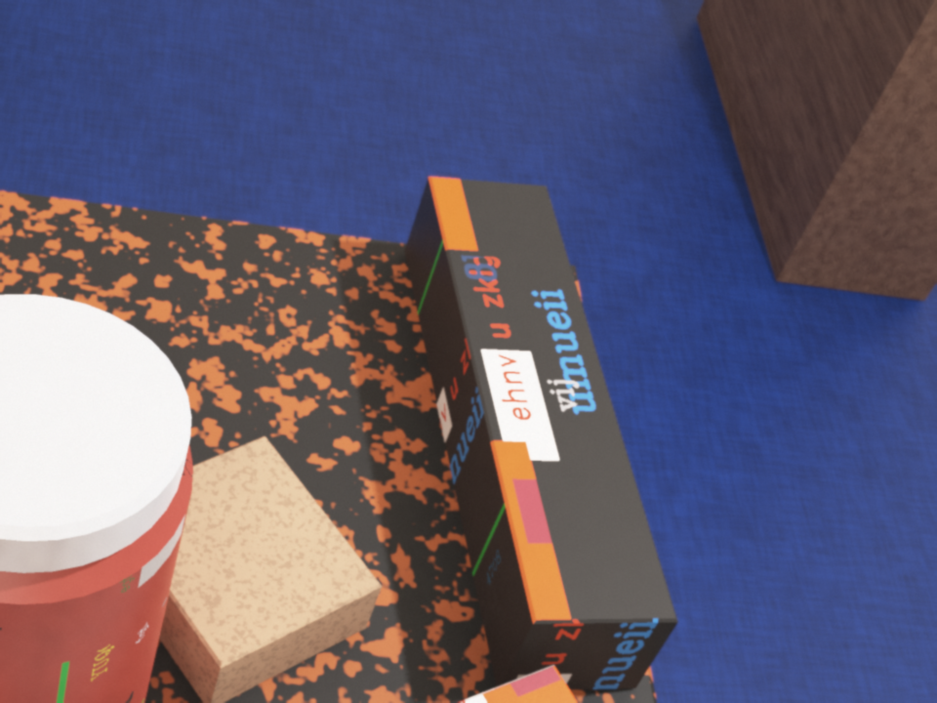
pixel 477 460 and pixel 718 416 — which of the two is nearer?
pixel 477 460

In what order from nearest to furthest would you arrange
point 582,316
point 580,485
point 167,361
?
point 167,361 → point 580,485 → point 582,316

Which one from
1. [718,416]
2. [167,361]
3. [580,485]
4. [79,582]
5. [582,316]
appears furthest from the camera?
[718,416]

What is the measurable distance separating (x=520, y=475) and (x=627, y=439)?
1093 mm

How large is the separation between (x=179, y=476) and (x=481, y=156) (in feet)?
4.85

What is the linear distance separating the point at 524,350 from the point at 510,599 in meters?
0.09

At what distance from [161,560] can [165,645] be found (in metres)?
0.11

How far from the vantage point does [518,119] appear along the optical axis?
185.9 centimetres

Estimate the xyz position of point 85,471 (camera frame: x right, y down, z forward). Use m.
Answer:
(-0.078, 0.024, 0.324)

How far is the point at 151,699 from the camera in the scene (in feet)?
1.44

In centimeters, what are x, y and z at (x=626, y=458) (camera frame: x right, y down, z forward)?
(4.9, 3.3, 49.2)

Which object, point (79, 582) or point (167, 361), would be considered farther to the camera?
point (167, 361)

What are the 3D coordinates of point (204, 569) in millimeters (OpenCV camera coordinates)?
(-73, 60, 442)

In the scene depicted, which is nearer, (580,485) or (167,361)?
(167,361)

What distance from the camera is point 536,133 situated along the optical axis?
6.072 feet

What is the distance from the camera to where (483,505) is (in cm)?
48.7

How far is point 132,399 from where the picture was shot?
0.34 metres

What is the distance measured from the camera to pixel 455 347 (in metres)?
0.52

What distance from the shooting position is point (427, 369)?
0.55 meters

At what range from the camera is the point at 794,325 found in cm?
174.0

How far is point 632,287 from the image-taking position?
1.71 metres

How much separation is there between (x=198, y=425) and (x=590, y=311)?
1.18 m

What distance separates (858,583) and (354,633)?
44.37 inches
